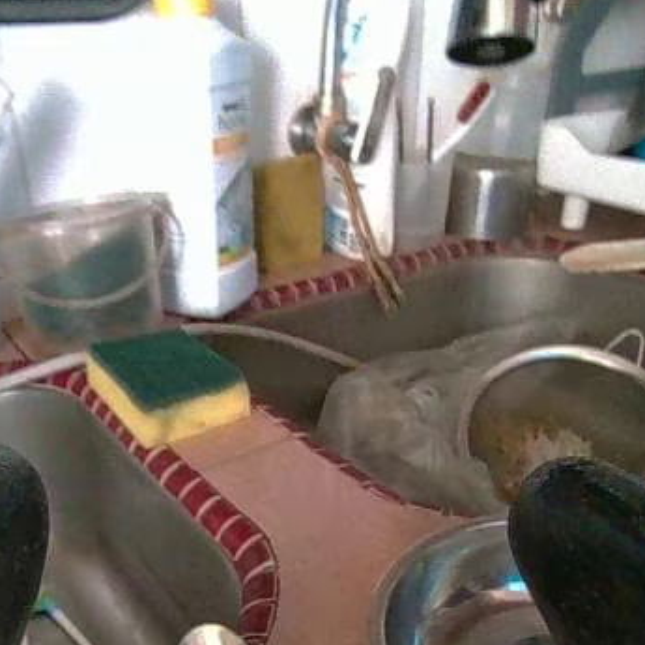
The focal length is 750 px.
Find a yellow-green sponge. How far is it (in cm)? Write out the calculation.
Pixel: (169, 386)
Edges: (104, 400), (239, 371)
Span in the image = √((239 - 104)² + (400 - 371)²) = 138 px
Physical span ≈ 8.2 cm
Distance = focal length · physical span / span in the image = 750 · 8.2 / 138 = 44.6 cm
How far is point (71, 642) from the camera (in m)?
0.49
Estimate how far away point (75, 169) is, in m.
0.56
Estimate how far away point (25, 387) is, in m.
0.50
